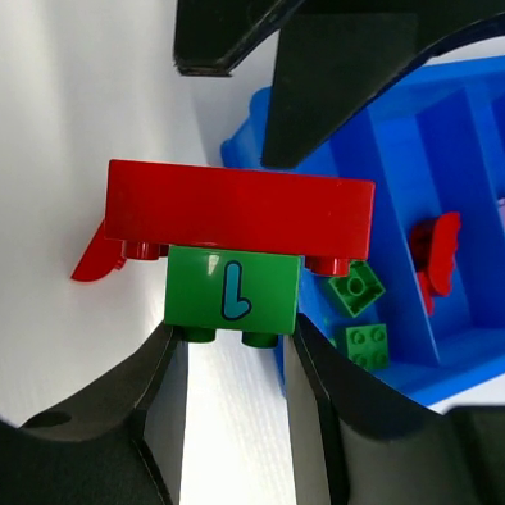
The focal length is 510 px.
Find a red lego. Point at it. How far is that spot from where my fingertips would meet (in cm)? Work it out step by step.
Where the fingertips would meet: at (236, 325), depth ~ 14.9 cm
Red lego: at (162, 204), depth ~ 11.9 cm
Ahead = object depth - fingertip depth = 11.9 - 14.9 = -3.0 cm
Right of the fingertips ~ -1.7 cm
Down from the fingertips ~ -3.3 cm
Straight-line distance = sqrt(ahead**2 + right**2 + down**2) = sqrt((-3.0)**2 + (-1.7)**2 + (-3.3)**2) = 4.8 cm
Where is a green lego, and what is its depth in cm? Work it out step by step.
Position in the image: (218, 290)
Opposite edges: (166, 292), (297, 303)
Span in the image = sqrt((297 - 166)**2 + (303 - 292)**2) = 131 px
Physical span ~ 3.1 cm
Distance from the camera = focal length * physical span / span in the image = 510 * 3.1 / 131 = 12.1 cm
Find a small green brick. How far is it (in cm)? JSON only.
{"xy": [367, 341], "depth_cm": 34.8}
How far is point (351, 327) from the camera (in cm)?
34.7
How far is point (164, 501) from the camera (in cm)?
9.8
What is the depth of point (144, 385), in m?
0.093
